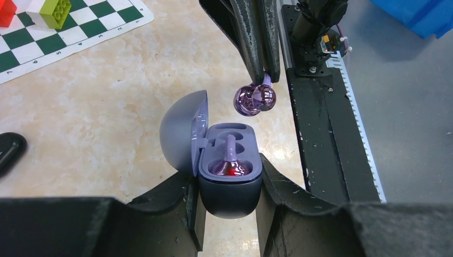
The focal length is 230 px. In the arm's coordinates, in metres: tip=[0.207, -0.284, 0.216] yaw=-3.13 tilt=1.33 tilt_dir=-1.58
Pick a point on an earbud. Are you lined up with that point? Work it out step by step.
Earbud: at (255, 97)
Going straight down, the gripper lands at: (230, 158)
Error right in the picture ~ 0.008 m
Error up in the picture ~ 0.018 m
Picture right, in the arm's axes = (cos(yaw), sin(yaw)) = (cos(-3.13), sin(-3.13)) = (-1.000, -0.012)
Picture up, in the arm's axes = (-sin(yaw), cos(yaw)) = (0.012, -1.000)
Move = error right * picture right + error up * picture up = 0.008 * (-1.000, -0.012) + 0.018 * (0.012, -1.000) = (-0.008, -0.018) m
Goal = tip + move = (0.207, -0.284) + (-0.008, -0.018) = (0.199, -0.302) m
Length of the move = sqrt((-0.008)**2 + (-0.018)**2) = 0.01970 m
Lined up (within 0.02 m)? 0.01970 < 0.02, so yes
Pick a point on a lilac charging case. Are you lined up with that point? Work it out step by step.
Lilac charging case: at (192, 143)
Going straight down, the gripper lands at: (230, 158)
Error right in the picture ~ -0.020 m
Error up in the picture ~ -0.014 m (as if seen from straight overhead; perspective puts the point's pixel above the landing spot)
Picture right, in the arm's axes = (cos(yaw), sin(yaw)) = (cos(-3.13), sin(-3.13)) = (-1.000, -0.012)
Picture up, in the arm's axes = (-sin(yaw), cos(yaw)) = (0.012, -1.000)
Move = error right * picture right + error up * picture up = -0.020 * (-1.000, -0.012) + (-0.014) * (0.012, -1.000) = (0.020, 0.014) m
Goal = tip + move = (0.207, -0.284) + (0.020, 0.014) = (0.227, -0.270) m
Length of the move = sqrt(0.020**2 + 0.014**2) = 0.024 m
Lined up (within 0.02 m)? 0.024 >= 0.02, so no
